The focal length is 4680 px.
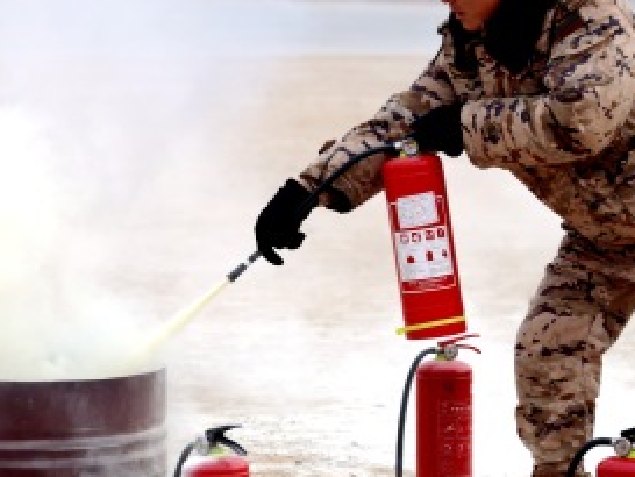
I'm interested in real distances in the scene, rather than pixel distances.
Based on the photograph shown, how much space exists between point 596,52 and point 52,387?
1658mm

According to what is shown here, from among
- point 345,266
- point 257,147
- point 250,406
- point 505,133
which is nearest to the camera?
point 505,133

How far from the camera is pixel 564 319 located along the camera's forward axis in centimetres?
1312

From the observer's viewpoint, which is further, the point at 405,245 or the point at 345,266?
the point at 345,266

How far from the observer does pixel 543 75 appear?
40.9 feet

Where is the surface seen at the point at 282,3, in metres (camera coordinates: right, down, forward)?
(-0.49, -3.30, 65.81)

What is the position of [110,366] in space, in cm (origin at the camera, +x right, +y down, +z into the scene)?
(-59, 36, 1323)

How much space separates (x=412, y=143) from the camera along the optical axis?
12.5 meters

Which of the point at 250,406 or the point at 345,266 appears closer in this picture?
the point at 250,406

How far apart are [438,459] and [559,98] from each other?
232 centimetres

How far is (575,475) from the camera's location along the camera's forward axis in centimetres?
1299

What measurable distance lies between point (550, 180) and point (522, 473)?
11.7 ft

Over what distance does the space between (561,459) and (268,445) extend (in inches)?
151

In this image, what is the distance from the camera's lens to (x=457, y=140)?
12.4 metres

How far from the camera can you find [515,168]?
41.2 feet

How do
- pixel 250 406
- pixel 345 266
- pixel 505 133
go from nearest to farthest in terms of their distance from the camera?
pixel 505 133 → pixel 250 406 → pixel 345 266

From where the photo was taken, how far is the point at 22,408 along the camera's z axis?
12.2m

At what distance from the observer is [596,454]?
16.0 m

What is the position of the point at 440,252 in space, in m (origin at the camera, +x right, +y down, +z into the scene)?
(0.33, 0.04, 12.41)

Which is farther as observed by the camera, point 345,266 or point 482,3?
point 345,266

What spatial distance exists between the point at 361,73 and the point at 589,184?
36.0m

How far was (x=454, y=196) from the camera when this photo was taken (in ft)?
104

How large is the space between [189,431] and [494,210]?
13559 millimetres
